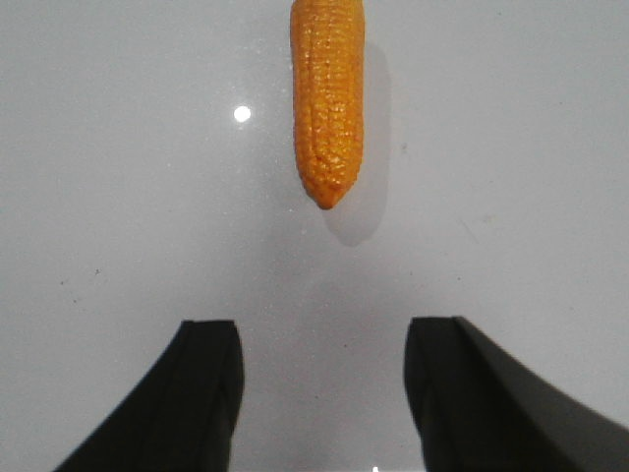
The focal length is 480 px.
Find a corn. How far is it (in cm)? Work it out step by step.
Position in the image: (326, 27)
Edges: (294, 104), (362, 104)
Size in the image = 362 − 294 = 68 px
True size ≈ 3.6 cm
Depth = focal length × true size ÷ size in the image = 480 × 3.6 ÷ 68 = 25.4 cm
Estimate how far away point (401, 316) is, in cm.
26.0
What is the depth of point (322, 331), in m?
0.263
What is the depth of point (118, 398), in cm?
27.0
